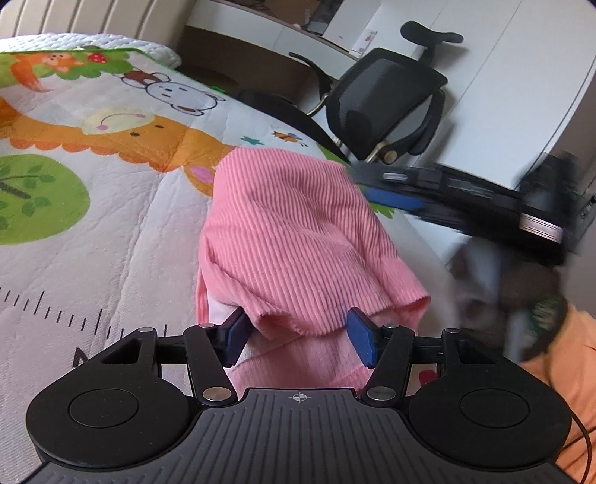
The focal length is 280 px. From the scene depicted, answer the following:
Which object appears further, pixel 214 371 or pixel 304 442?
pixel 214 371

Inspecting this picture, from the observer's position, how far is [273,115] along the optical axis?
36.87 inches

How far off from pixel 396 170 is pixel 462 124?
0.883 metres

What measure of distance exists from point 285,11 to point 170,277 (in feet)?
6.402

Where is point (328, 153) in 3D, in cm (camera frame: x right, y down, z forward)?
(6.2, -18.9, 55.4)

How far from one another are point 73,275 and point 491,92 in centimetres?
108.1

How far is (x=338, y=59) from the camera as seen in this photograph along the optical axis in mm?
1249

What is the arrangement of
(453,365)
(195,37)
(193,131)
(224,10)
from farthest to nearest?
(195,37) → (224,10) → (193,131) → (453,365)

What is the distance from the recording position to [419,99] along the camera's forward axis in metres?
0.752

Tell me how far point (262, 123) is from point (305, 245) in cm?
48.8

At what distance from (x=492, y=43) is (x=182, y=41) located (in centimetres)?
136.6

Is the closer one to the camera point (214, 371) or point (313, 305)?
point (214, 371)

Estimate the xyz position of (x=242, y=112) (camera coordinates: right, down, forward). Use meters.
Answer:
(-0.127, -0.300, 0.574)

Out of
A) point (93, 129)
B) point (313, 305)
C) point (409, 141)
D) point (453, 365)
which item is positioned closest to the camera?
point (453, 365)

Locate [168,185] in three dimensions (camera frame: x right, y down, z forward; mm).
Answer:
(-132, -61, 259)

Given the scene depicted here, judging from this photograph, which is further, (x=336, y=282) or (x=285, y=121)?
(x=285, y=121)

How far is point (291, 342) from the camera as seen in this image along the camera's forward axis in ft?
0.444

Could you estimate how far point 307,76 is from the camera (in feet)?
5.425

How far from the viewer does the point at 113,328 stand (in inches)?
5.63

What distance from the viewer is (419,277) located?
0.363 metres

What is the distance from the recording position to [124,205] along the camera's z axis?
216 millimetres

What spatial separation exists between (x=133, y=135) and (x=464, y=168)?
90.7cm

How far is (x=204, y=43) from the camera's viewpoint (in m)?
1.342
